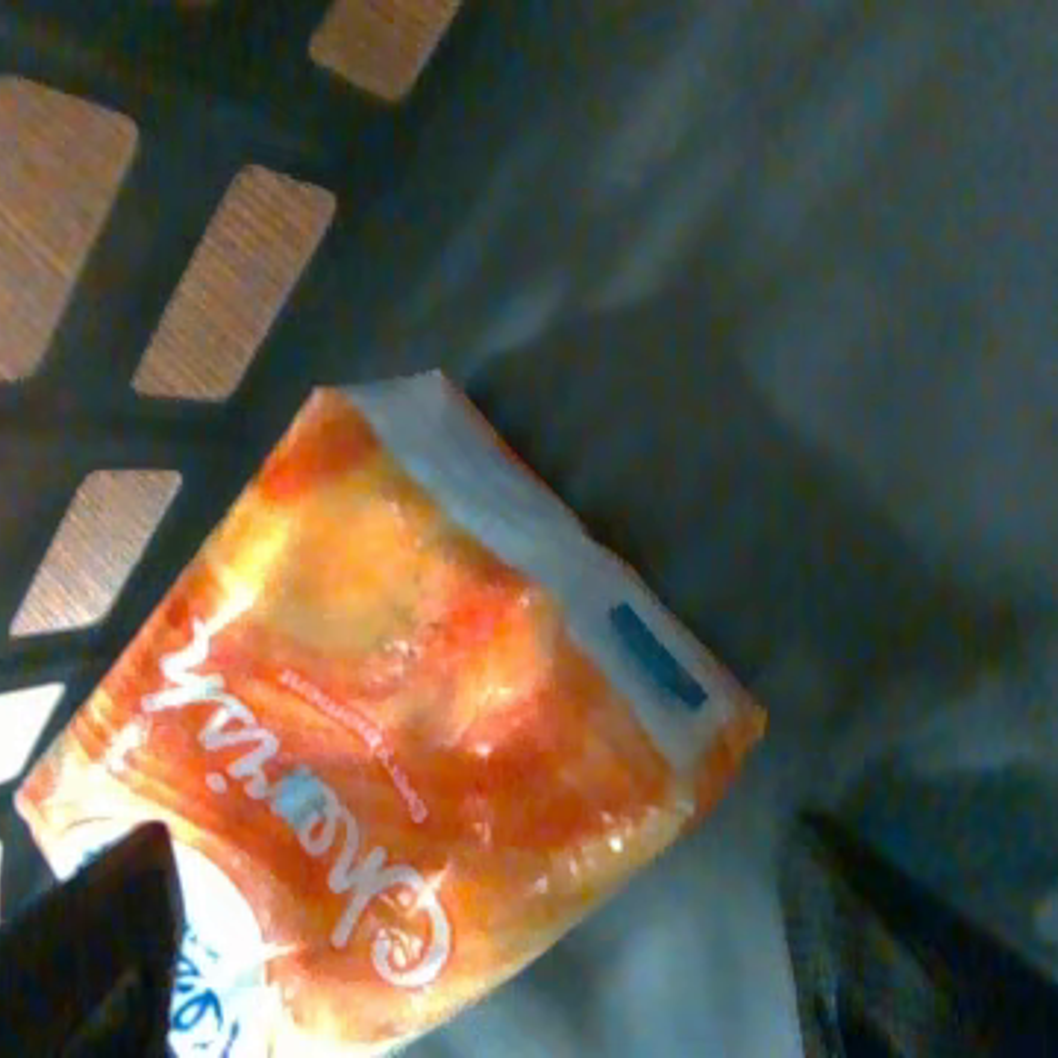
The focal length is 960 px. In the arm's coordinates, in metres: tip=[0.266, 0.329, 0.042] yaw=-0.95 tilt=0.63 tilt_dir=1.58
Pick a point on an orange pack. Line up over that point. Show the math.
Orange pack: pixel (412, 715)
Spot straight below the gripper: (482, 869)
Offset right in the image ≈ -0.002 m
Offset up in the image ≈ 0.018 m
Image right, in the arm's axes = (cos(yaw), sin(yaw)) = (cos(-0.95), sin(-0.95)) = (0.582, -0.813)
Image up, in the arm's axes = (-sin(yaw), cos(yaw)) = (0.813, 0.582)
Move = offset right · image right + offset up · image up = -0.002 · (0.582, -0.813) + 0.018 · (0.813, 0.582) = (0.013, 0.012) m
New position = tip + move = (0.266, 0.329) + (0.013, 0.012) = (0.279, 0.341) m
Length of the move = √(0.013² + 0.012²) = 0.018 m
Lined up before moving (within 0.02 m)? 0.018 < 0.02, so yes
